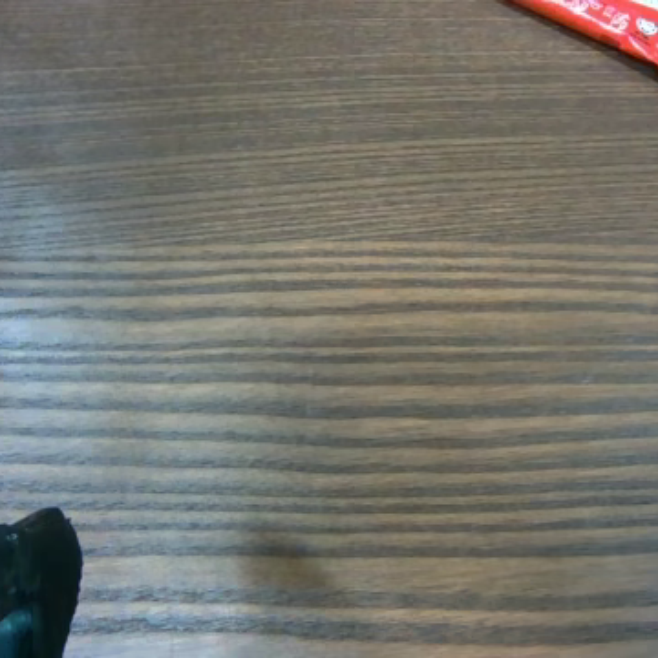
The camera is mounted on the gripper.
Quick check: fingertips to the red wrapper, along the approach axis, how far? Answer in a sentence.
Moving straight along its axis, the tool tip reaches the level of the red wrapper after 16.0 centimetres.
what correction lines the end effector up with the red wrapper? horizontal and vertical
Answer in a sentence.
The gripper is lined up with the red wrapper once it moves 8.4 centimetres to the right and 7.6 centimetres up.
